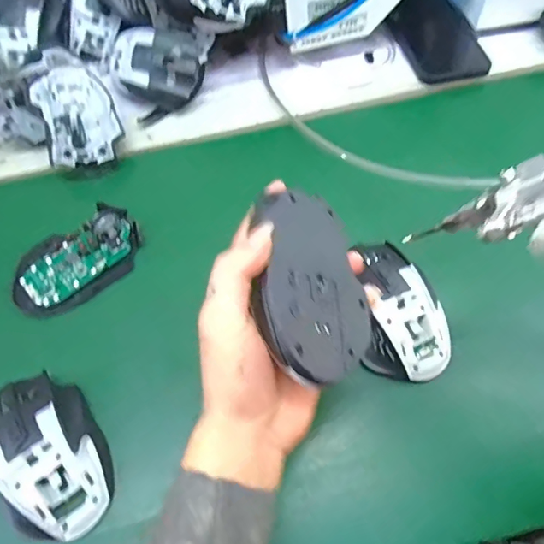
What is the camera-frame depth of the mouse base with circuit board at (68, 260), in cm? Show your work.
Edges: (15, 304), (135, 221)
Actual size across the line of sight ≈ 12.4 cm
Size in pixels = √((135 - 15)² + (304 - 221)²) = 146 px
Focal length ≈ 480 px
Distance from the camera = focal length × actual size / size in pixels = 480 × 12.4 / 146 = 40.8 cm
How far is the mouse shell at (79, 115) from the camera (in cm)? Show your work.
Edges: (55, 47), (96, 165)
Actual size across the line of sight ≈ 12.1 cm
Size in pixels = √((96 - 55)² + (165 - 47)²) = 125 px
Distance from the camera = focal length × actual size / size in pixels = 480 × 12.1 / 125 = 46.5 cm
